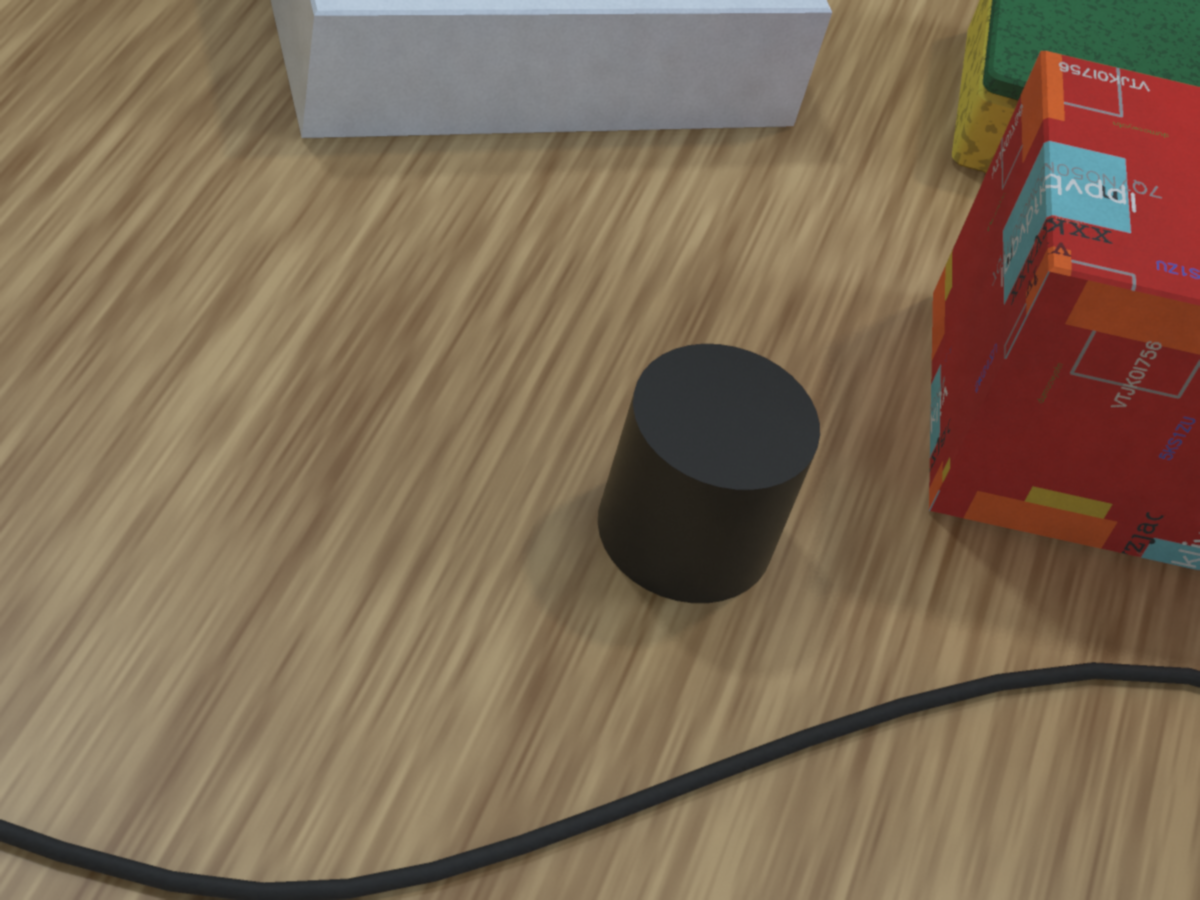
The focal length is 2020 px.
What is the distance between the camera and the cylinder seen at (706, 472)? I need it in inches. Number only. 14.9
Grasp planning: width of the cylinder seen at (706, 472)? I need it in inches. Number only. 1.4
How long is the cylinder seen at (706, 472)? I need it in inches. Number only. 2.0
